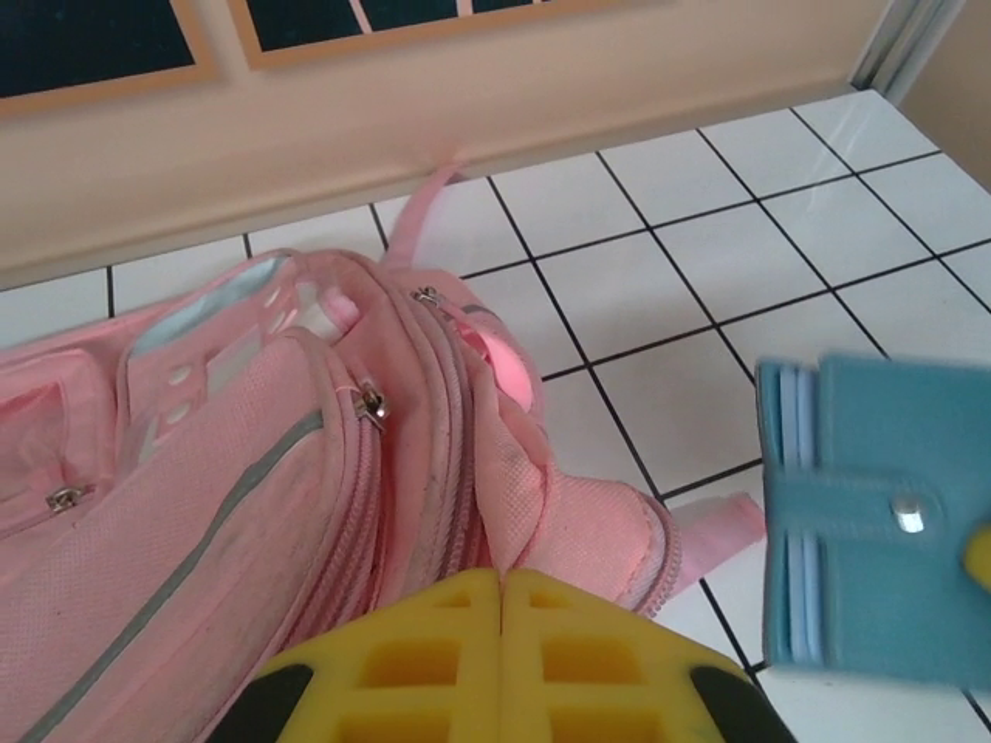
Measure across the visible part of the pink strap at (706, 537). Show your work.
True span ~ 2.7 cm
Edge pixels: (695, 520), (722, 561)
Span in the image = sqrt((722 - 695)**2 + (561 - 520)**2) = 49 px
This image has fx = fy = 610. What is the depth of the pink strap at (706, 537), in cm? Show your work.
Depth = focal length * true span / span in the image = 610 * 2.7 / 49 = 33.6 cm
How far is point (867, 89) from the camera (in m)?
0.616
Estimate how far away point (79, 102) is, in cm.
39.1
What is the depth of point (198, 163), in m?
0.452
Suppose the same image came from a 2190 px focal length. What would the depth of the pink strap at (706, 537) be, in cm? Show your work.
Depth = focal length * true span / span in the image = 2190 * 2.7 / 49 = 120.7 cm
